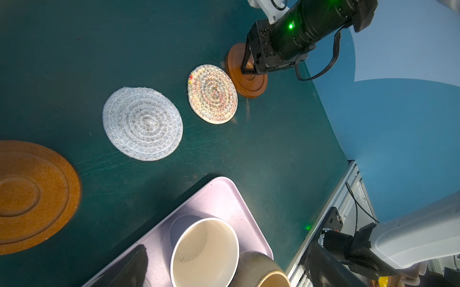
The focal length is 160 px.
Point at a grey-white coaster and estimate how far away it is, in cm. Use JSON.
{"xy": [141, 117], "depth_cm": 23.9}
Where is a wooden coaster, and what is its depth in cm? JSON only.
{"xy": [40, 185], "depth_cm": 17.9}
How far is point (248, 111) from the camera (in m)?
0.349
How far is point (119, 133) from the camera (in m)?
0.224
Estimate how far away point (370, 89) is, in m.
0.431
